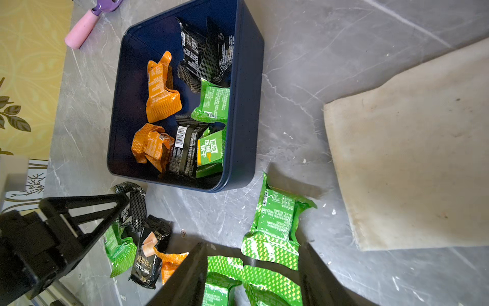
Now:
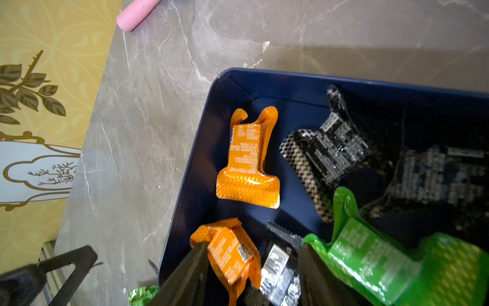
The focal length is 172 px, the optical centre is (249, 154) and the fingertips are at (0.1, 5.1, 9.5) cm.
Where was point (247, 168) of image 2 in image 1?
[159, 91]
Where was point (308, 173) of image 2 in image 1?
[189, 78]
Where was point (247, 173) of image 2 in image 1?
[159, 94]
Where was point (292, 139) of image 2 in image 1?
[180, 64]
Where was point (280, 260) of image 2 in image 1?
[183, 132]
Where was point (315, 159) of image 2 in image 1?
[189, 67]
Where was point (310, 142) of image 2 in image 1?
[186, 60]
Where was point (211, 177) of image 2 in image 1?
[140, 109]
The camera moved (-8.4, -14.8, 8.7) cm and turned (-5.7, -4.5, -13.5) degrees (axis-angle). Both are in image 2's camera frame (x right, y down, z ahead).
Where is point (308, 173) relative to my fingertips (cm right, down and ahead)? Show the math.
Match in image 1: (189, 78)
Lens distortion: small
Without the rotation = (189, 78) rotated by (5.7, 4.5, 13.5) degrees = (223, 47)
Disparity in y = 47 − 173 = -126 px
Pixels from centre = 47 − 154 = -107 px
Depth = (focal length × move down − pixels from centre × move ahead) / disparity = (172 × (-14.8) − (-107) × 8.7) / (-126) = (-2545.6 − (-930.9)) / (-126) = -1614.7 / (-126) = 12.8 cm
Right of the camera = (x − centre x) × depth / focal length = (308 − 249) × 12.8 / 172 = 4.4 cm
Down from the camera = (y − centre y) × depth / focal length = (173 − 154) × 12.8 / 172 = 1.4 cm
Offset = (right, down, depth) − fingertips = (4.4, 1.4, 12.8) − (0.1, 5.1, 9.5) = (4.3, -3.7, 3.3) cm
Between the fingers? no
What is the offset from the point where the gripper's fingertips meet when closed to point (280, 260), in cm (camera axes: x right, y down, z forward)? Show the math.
Match in image 1: (183, 132)
Lens distortion: small
Without the rotation = (183, 132) rotated by (5.7, 4.5, 13.5) degrees = (206, 102)
Disparity in y = 102 − 260 = -158 px
Pixels from centre = 102 − 154 = -52 px
Depth = (focal length × move down − pixels from centre × move ahead) / disparity = (172 × (-14.8) − (-52) × 8.7) / (-158) = (-2545.6 − (-452.4)) / (-158) = -2093.2 / (-158) = 13.2 cm
Right of the camera ≈ 2.4 cm
Down from the camera ≈ 7.6 cm
Offset = (right, down, depth) − fingertips = (2.4, 7.6, 13.2) − (0.1, 5.1, 9.5) = (2.3, 2.5, 3.7) cm
Between the fingers? no
